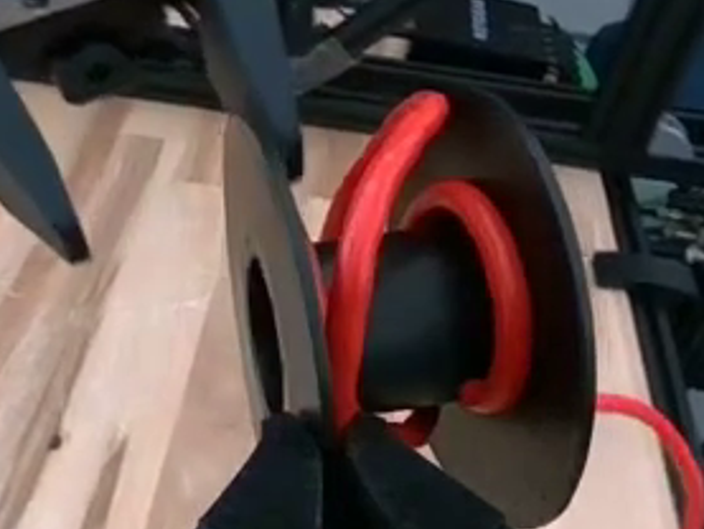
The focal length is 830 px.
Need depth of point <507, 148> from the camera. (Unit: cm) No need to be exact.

13 cm

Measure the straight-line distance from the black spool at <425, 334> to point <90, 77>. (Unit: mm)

132 mm

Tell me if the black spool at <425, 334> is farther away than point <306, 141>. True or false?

False

